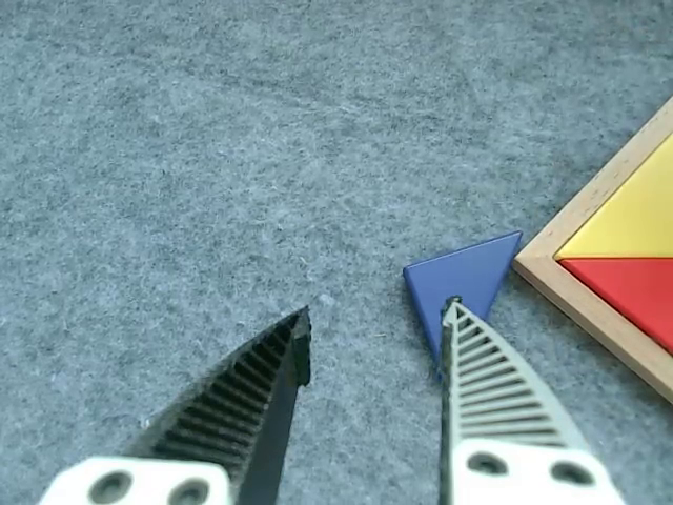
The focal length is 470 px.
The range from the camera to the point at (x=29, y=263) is 20cm.
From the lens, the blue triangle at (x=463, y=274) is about 17cm away.
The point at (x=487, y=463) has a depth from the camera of 7cm.
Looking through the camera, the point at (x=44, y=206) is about 21cm away.
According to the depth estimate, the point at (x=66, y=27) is 24cm from the camera.
